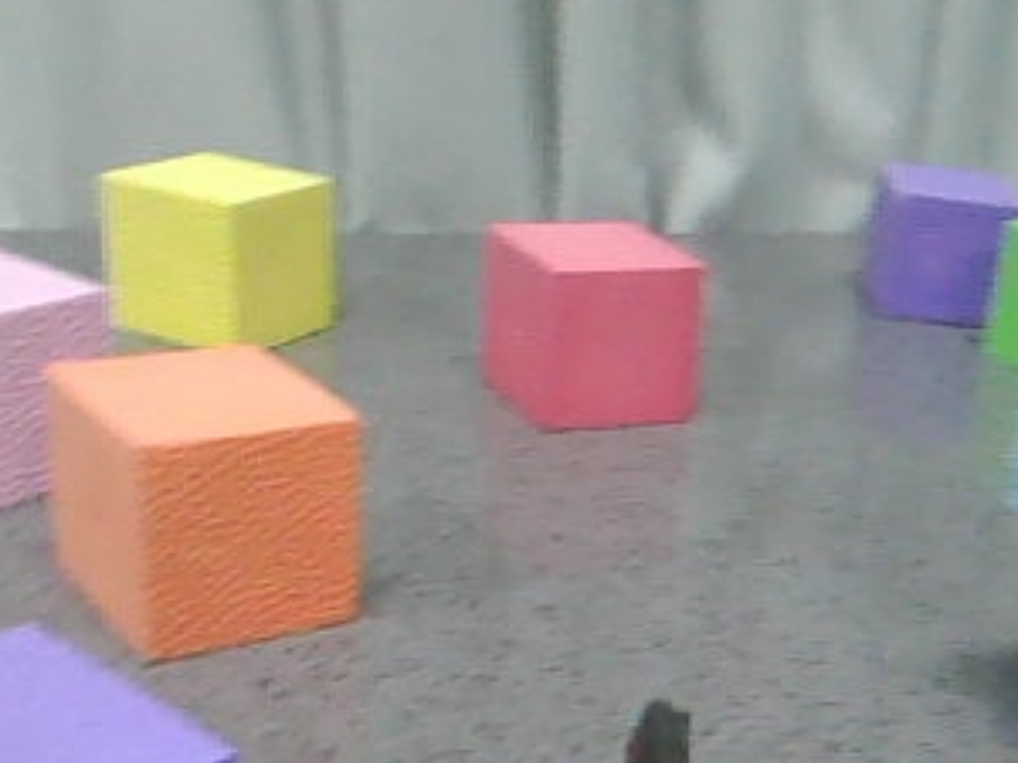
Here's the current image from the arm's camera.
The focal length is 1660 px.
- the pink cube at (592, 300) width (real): 0.083 m
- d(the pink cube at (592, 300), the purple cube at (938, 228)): 0.243 m
